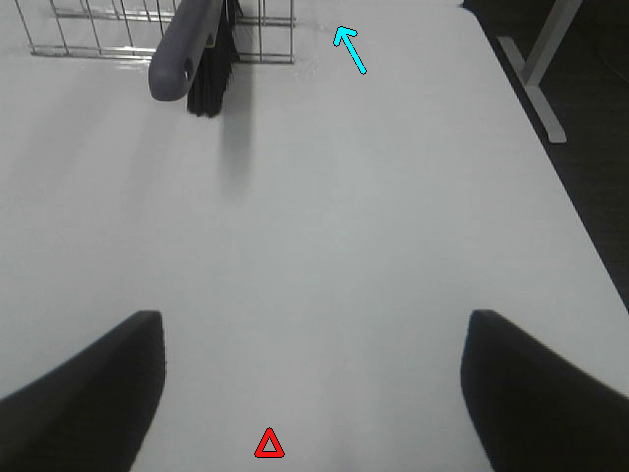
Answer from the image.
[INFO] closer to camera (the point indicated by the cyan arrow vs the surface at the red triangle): surface at the red triangle
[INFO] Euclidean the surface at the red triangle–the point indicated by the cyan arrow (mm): 503
